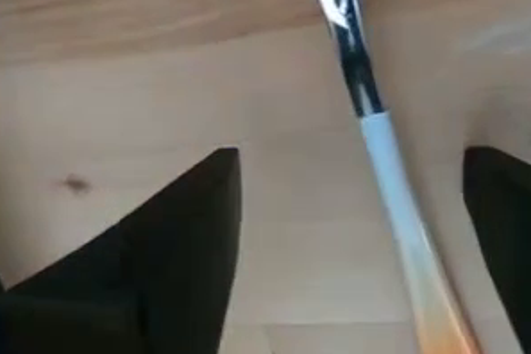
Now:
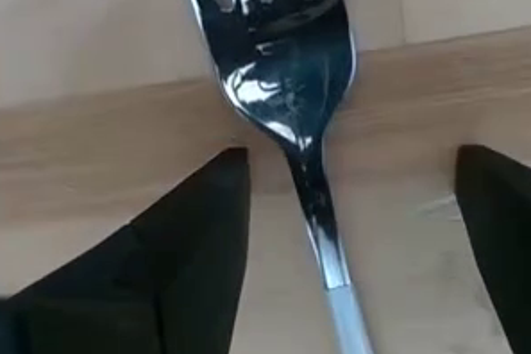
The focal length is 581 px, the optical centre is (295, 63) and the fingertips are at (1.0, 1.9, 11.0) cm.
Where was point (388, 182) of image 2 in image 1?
[432, 8]
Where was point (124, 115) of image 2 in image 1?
out of view
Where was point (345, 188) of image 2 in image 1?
[383, 15]
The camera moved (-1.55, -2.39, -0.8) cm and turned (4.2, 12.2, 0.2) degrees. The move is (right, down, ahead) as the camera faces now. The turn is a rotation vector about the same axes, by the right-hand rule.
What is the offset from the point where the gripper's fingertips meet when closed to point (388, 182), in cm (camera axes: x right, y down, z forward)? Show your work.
Same point in image 1: (432, 8)
Lens distortion: small
With the camera's turn undone = (432, 8) rotated by (-4.2, -12.2, -0.2) degrees = (305, 52)
Parallax in y = 52 - 182 = -130 px
Pixels from centre = 52 - 63 = -11 px
Depth = (focal length · move down - pixels from centre · move ahead) / parallax = (581 · (-2.39) - (-11) · (-0.8)) / (-130) = (-1388.59 - 8.8) / (-130) = -1397.39 / (-130) = 10.7 cm
Right of the camera = (x - centre x) · depth / focal length = (388 - 295) · 10.7 / 581 = 1.7 cm
Down from the camera = (y - centre y) · depth / focal length = (182 - 63) · 10.7 / 581 = 2.2 cm
From the fingertips = (right, down, depth) - fingertips = (1.7, 2.2, 10.7) - (1.0, 1.9, 11.0) = (0.7, 0.3, -0.3) cm
Between the fingers? yes
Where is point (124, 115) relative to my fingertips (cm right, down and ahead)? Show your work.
Same point in image 1: out of view, so can't triangulate
Estimated depth ≈ 10.6 cm
Right of the camera = (x - centre x) · depth / focal length = (124 - 295) · 10.6 / 581 = -3.1 cm
Down from the camera = (y - centre y) · depth / focal length = (115 - 63) · 10.6 / 581 = 0.9 cm
From the fingertips = (right, down, depth) - fingertips = (-3.1, 0.9, 10.6) - (1.0, 1.9, 11.0) = (-4.1, -1.0, -0.4) cm
Between the fingers? maybe
